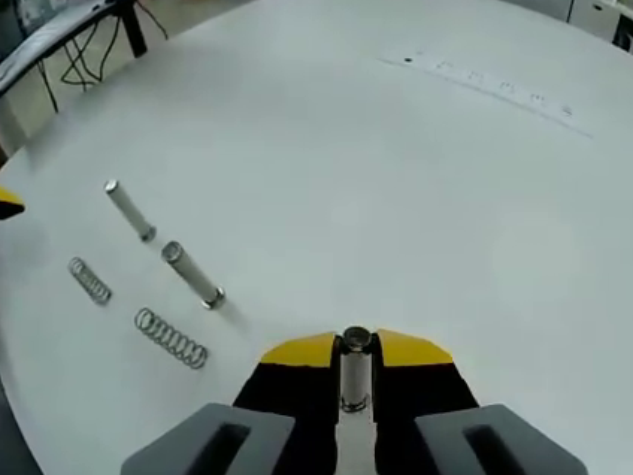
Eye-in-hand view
point 250,250 vs point 170,75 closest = Point 250,250.
depth at point 562,190 = 0.211 meters.
point 214,253 depth from viewpoint = 0.215 meters.
spatial distance point 214,253 to point 250,250 = 0.026 meters.
